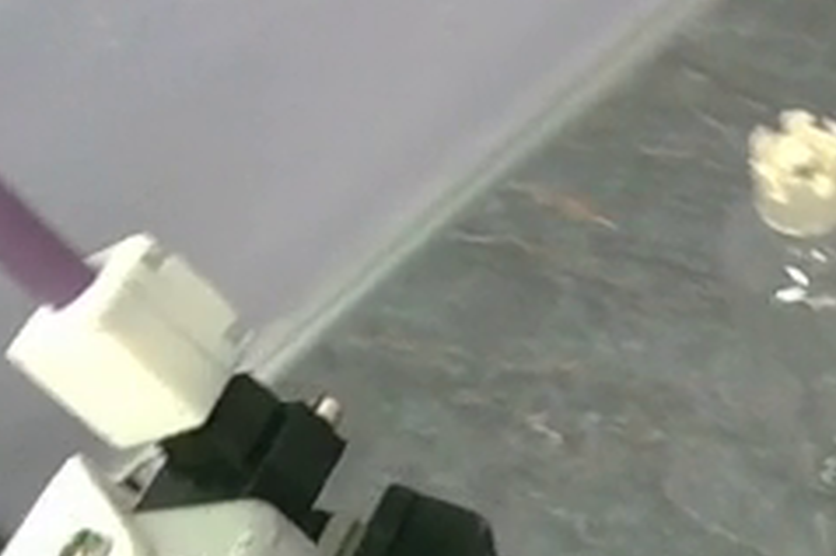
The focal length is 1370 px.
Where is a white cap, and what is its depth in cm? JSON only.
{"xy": [802, 166], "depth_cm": 44.3}
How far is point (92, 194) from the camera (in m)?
0.645
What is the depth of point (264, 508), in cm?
14.7
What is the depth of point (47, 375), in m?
0.151
